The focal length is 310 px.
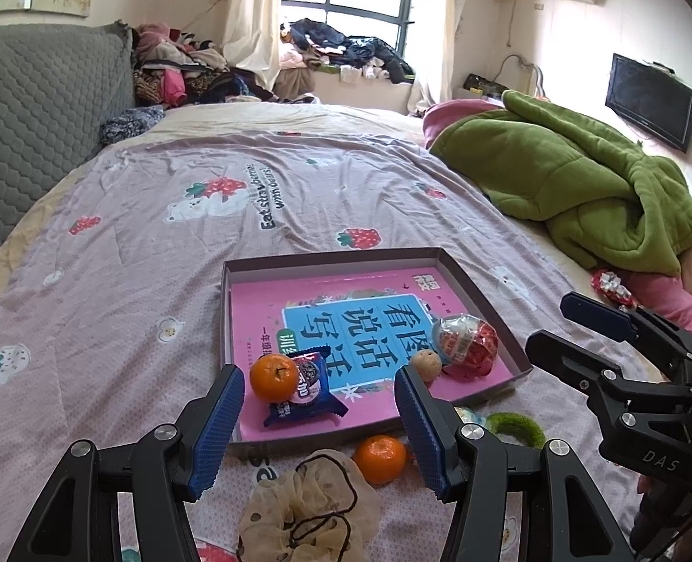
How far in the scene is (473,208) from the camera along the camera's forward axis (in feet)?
2.078

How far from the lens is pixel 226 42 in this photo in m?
1.689

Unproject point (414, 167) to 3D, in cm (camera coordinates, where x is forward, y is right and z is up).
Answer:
(76.3, 18.2, 29.7)

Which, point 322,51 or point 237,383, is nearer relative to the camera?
point 237,383

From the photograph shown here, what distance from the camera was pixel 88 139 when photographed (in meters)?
0.736

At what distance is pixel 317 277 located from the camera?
39.4 centimetres

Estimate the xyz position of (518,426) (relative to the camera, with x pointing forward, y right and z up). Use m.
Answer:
(0.244, 0.171, -0.138)

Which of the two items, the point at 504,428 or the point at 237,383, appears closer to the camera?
the point at 237,383

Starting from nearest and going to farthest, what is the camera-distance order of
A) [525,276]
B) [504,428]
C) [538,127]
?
[504,428] < [525,276] < [538,127]

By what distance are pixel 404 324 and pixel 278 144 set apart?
25.19 inches

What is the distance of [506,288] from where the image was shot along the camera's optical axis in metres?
0.426

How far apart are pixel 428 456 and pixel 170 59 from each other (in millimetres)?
2033

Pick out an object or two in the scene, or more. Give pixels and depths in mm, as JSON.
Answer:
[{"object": "beige scrunchie", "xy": [307, 514], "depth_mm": 162}, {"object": "foil-wrapped egg", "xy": [465, 343], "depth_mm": 283}, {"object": "pink book", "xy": [257, 308], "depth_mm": 339}, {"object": "green blanket", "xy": [578, 187], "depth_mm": 539}, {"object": "blue snack packet", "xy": [310, 393], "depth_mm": 239}, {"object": "walnut", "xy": [425, 363], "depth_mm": 277}]

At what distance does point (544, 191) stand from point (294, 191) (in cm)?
57.6

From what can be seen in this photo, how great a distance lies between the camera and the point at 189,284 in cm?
34.0

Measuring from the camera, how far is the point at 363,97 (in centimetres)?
255.0

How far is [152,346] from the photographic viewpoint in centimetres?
26.1

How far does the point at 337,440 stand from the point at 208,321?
0.188 metres
